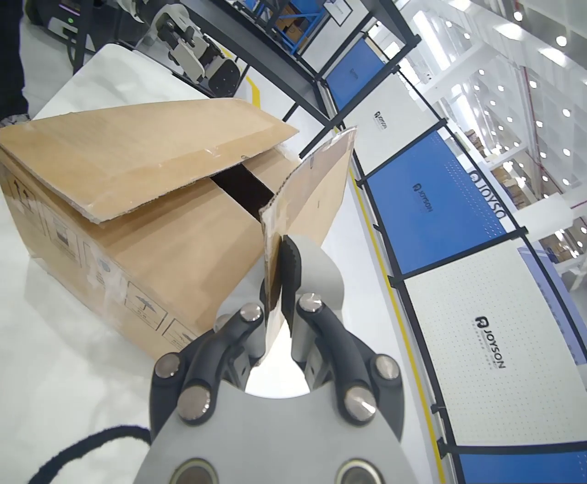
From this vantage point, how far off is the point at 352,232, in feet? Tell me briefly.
About 7.4 feet.
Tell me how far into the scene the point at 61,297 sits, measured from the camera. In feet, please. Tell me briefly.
Depth: 0.8 feet.
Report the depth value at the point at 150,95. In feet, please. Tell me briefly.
Roughly 1.5 feet.
